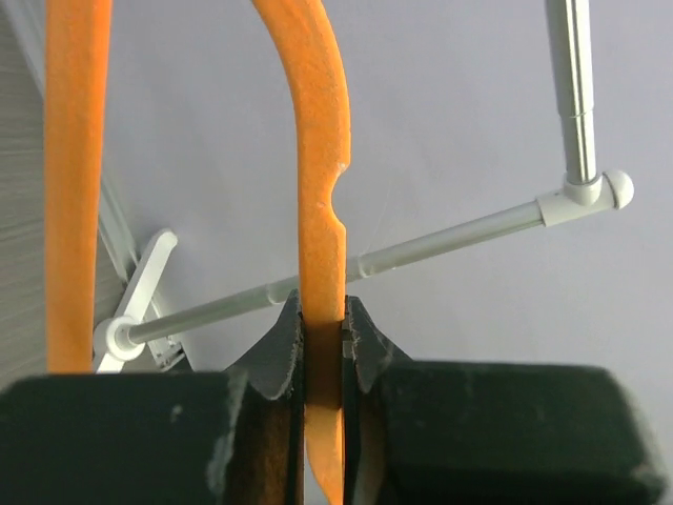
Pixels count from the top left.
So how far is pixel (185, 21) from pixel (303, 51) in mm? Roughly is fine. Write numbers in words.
Five hundred fifty-seven millimetres.
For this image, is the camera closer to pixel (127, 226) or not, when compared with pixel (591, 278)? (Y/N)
N.
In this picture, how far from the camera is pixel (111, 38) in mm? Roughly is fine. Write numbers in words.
Five hundred eighty-two millimetres.
